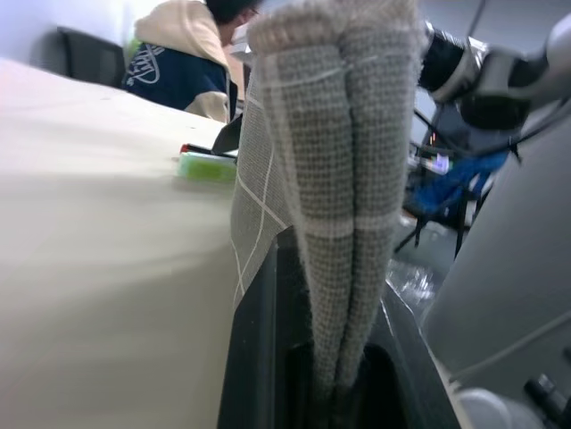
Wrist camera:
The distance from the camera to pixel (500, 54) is 34.5 cm.
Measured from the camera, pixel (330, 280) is 5.6 cm away.
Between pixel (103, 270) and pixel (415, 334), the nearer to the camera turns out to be pixel (415, 334).
